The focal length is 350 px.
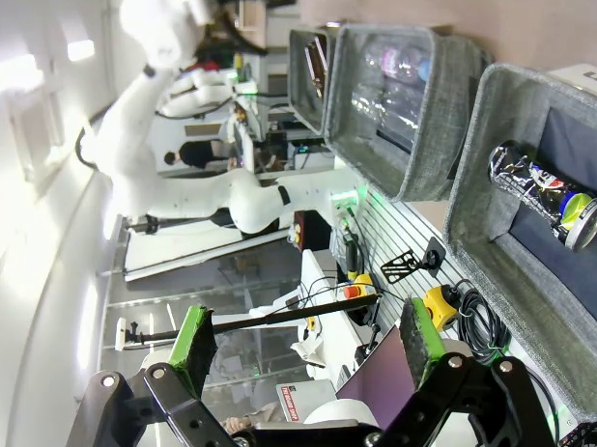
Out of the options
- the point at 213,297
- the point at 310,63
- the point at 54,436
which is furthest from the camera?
the point at 213,297

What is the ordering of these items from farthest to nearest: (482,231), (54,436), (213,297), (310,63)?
(213,297), (54,436), (310,63), (482,231)

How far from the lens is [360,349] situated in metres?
0.970

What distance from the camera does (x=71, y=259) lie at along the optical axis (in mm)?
2825

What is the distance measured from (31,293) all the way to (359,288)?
2.449 meters

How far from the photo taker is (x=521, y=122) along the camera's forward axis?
12.63 inches

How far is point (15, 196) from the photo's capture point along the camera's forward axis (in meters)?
2.039

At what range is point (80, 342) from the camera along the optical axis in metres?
2.638

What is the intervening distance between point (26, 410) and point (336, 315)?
225.0cm

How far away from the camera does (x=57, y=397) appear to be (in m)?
2.033

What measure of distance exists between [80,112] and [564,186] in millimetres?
4195

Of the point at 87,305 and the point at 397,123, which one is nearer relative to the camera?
the point at 397,123

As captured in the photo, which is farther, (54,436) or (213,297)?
(213,297)

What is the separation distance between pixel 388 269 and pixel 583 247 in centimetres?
50.1

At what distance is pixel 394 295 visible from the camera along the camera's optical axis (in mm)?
945

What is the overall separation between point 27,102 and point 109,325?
2322mm

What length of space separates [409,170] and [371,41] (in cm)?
29.6

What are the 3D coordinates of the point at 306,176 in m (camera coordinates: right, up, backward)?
(0.025, 0.143, -1.056)

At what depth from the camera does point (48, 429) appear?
5.810 feet

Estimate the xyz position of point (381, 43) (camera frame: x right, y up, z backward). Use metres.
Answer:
(0.138, 0.301, -0.526)

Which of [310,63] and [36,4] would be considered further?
[36,4]

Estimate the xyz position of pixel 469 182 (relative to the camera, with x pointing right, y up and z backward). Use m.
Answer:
(0.189, 0.045, -0.357)

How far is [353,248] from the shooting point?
110.7 centimetres
